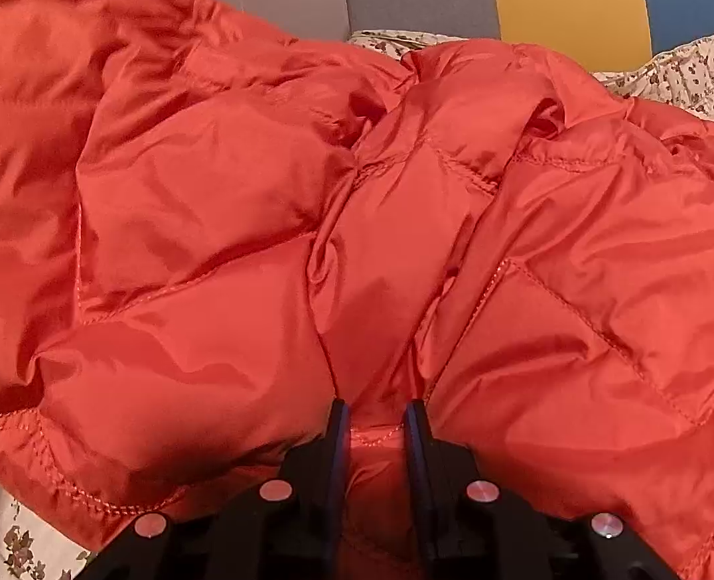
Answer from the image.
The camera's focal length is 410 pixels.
sensor-to-point at (237, 91) distance = 0.155 m
depth reading for the point at (654, 111) = 0.180 m
distance camera to the point at (551, 44) = 0.738 m
est. distance the point at (375, 511) to the point at (551, 44) = 1.002 m
measured depth of the point at (441, 427) = 0.106 m
